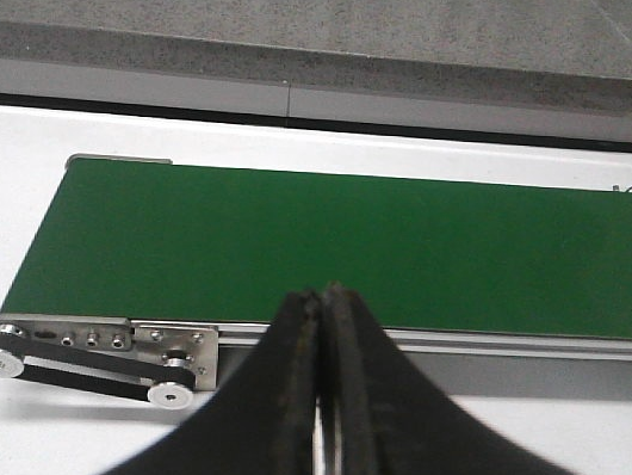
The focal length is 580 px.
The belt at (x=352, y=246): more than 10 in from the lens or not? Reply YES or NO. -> YES
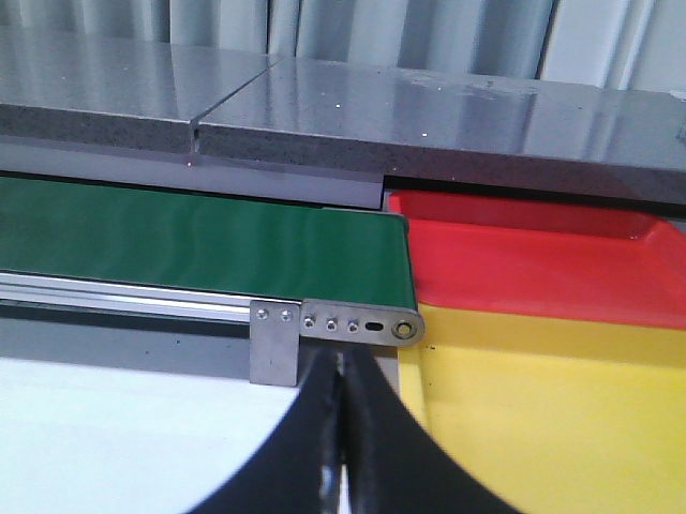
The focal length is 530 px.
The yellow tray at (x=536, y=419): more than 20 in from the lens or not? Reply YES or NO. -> NO
